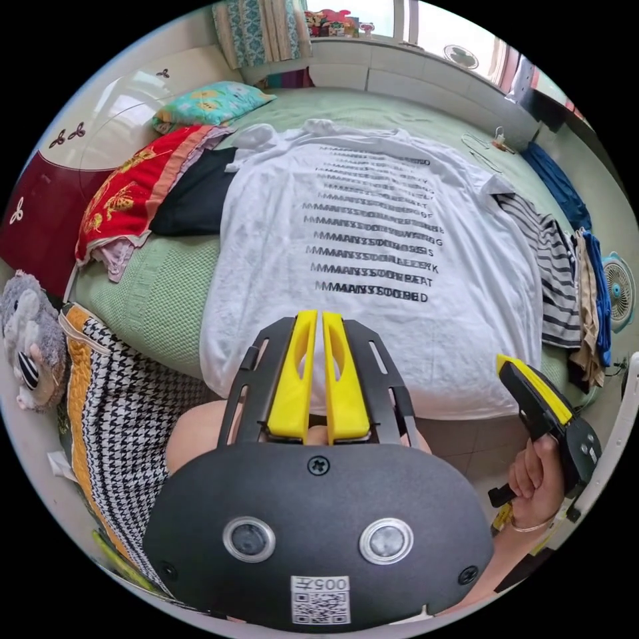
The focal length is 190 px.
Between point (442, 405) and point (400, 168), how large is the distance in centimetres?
46.1

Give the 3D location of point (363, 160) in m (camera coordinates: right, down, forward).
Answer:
(0.088, -0.349, 0.304)

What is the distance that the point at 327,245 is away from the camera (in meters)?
0.264

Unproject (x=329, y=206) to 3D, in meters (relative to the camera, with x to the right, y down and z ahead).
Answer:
(0.013, -0.193, 0.273)

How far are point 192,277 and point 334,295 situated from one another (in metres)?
0.242

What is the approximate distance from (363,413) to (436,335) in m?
0.216

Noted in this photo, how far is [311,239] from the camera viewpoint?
26.5 centimetres

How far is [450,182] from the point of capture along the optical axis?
0.289 metres

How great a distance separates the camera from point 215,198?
28.5 cm

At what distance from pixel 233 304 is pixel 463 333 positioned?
0.338m

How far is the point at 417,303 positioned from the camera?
0.241 metres

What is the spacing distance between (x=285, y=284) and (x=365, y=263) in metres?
0.118

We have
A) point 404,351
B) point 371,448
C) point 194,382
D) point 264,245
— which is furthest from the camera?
point 194,382

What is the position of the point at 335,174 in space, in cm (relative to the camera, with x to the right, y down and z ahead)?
(2.5, -28.3, 28.9)

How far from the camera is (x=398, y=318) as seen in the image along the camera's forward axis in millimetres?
240

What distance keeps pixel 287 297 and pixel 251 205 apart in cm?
18.1

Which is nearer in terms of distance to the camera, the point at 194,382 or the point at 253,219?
the point at 253,219

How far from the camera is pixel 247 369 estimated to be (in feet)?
0.266

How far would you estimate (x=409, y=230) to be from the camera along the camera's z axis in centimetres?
26.5

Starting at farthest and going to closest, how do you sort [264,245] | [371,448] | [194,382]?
[194,382]
[264,245]
[371,448]

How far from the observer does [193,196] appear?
29.2cm

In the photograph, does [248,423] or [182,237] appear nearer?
[248,423]
